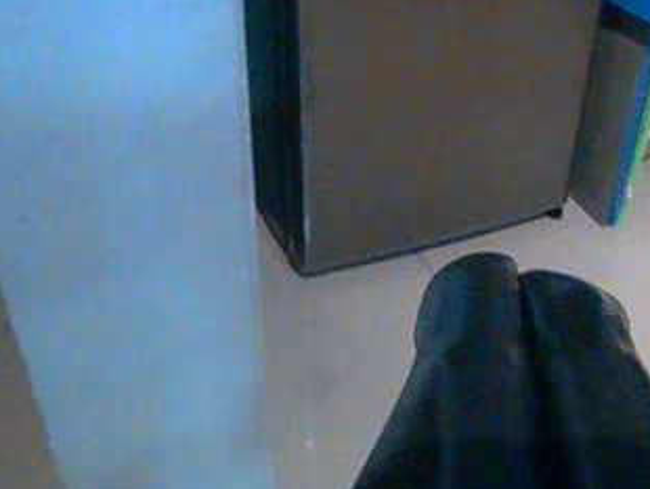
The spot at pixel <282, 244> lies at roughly 1273 mm from the camera.
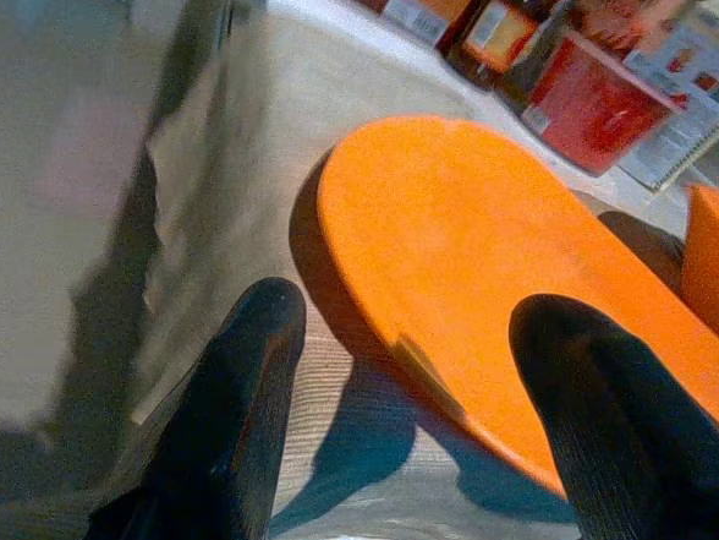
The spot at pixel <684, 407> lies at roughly 64 mm from the camera.
